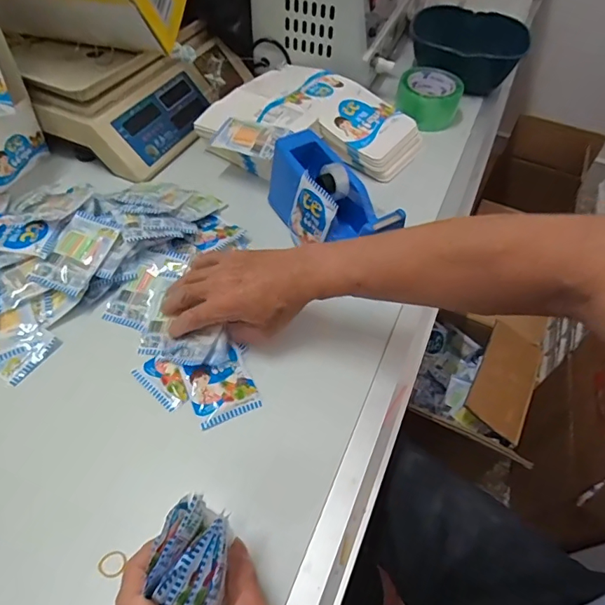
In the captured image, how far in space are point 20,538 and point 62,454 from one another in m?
0.089

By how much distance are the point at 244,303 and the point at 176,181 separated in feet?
1.161

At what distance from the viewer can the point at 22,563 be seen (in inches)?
16.44

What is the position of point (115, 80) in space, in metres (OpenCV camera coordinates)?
(-0.259, -0.305, 0.649)

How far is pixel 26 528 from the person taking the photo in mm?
438

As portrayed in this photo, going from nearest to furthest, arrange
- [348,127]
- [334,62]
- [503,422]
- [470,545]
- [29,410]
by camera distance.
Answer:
[470,545], [29,410], [348,127], [334,62], [503,422]

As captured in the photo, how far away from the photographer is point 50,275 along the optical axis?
503mm

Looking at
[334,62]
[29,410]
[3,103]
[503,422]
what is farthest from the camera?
[503,422]

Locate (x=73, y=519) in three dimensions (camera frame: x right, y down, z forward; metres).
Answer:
(-0.241, 0.228, 0.465)

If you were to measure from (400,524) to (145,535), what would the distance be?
28.7 centimetres

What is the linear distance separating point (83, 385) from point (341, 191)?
38.3cm

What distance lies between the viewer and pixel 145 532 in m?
0.486

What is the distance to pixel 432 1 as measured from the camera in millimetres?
1010

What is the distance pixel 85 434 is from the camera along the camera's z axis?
515 mm

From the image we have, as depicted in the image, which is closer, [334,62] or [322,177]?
[322,177]

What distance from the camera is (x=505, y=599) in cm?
40.0

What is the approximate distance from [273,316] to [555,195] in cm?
118.1

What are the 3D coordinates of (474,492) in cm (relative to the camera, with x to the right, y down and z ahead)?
(19.7, 21.7, 50.9)

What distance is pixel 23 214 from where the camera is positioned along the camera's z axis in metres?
0.542

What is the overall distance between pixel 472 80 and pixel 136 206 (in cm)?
67.4

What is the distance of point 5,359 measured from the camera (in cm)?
46.3

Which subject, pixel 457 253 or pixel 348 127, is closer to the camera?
pixel 457 253
